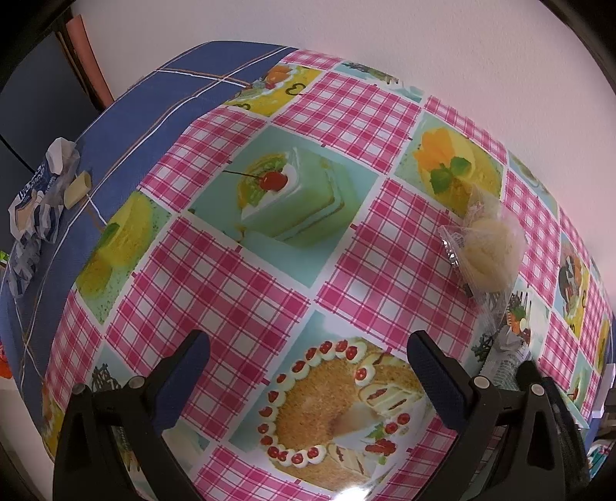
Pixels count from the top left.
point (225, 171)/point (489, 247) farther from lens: Point (225, 171).
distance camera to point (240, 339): 14 cm.
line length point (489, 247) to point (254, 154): 20 cm.
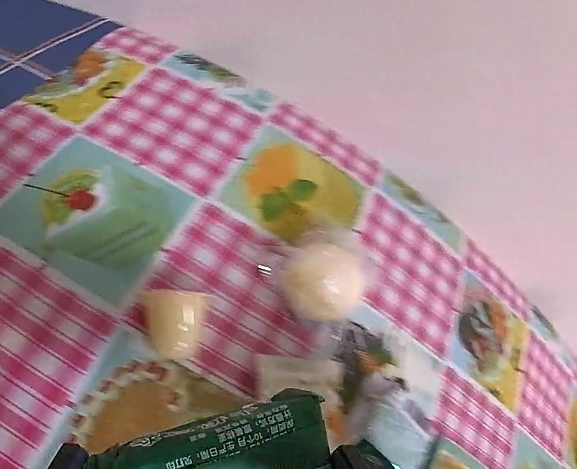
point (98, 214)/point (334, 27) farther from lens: Point (334, 27).
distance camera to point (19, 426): 17 cm.
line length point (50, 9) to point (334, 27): 34 cm.
